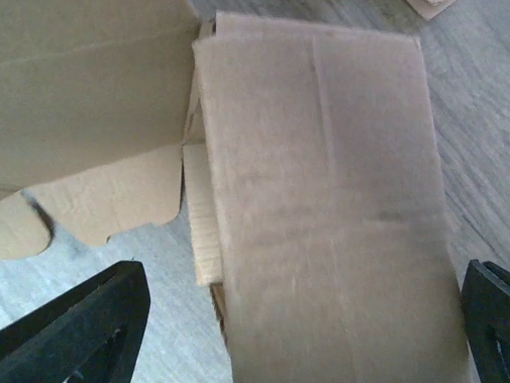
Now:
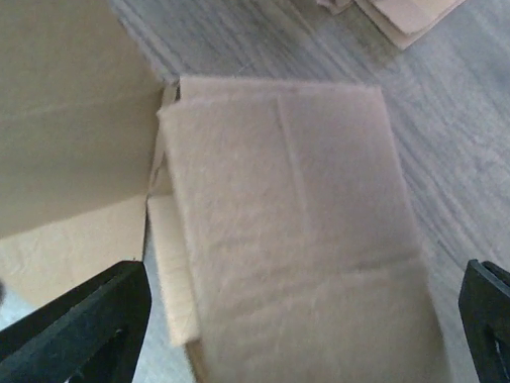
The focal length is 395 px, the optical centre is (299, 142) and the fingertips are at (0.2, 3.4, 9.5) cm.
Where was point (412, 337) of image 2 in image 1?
[428, 289]
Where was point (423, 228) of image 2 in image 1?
[448, 202]
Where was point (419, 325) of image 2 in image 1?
[436, 280]
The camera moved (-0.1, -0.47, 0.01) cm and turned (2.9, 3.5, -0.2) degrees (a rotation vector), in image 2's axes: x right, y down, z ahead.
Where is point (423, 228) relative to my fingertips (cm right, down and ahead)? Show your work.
In image 1: (448, 202)
Lens distortion: small
Without the rotation = (448, 202) rotated by (-2.9, -3.5, 0.2) degrees = (422, 222)
Shift in y = 222 - 228 = -6 px, too small to triangulate
Estimated depth: about 30.2 cm
Right of the camera = (x - centre x) * depth / focal length = (423 - 299) * 30.2 / 395 = 9.5 cm
Down from the camera = (y - centre y) * depth / focal length = (228 - 142) * 30.2 / 395 = 6.6 cm
Offset = (right, down, depth) - fingertips = (9.5, 6.6, 30.2) - (0.2, 3.4, 9.5) = (9.3, 3.2, 20.7) cm
Would closing now pinch that exact spot? no
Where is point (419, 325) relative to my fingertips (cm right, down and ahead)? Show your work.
In image 1: (436, 280)
Lens distortion: small
Without the rotation = (436, 280) rotated by (-2.9, -3.5, 0.2) degrees = (411, 300)
Shift in y = 300 - 325 = -25 px
Pixels from centre = 300 - 142 = 158 px
Depth = (focal length * move down - pixels from centre * move ahead) / shift = (395 * (-0.47) - 158 * 0.01) / (-25) = (-185.65 - 1.58) / (-25) = -187.23 / (-25) = 7.5 cm
Right of the camera = (x - centre x) * depth / focal length = (419 - 299) * 7.5 / 395 = 2.3 cm
Down from the camera = (y - centre y) * depth / focal length = (325 - 142) * 7.5 / 395 = 3.5 cm
Offset = (right, down, depth) - fingertips = (2.3, 3.5, 7.5) - (0.2, 3.4, 9.5) = (2.1, 0.1, -2.0) cm
Would closing now pinch that exact spot? maybe
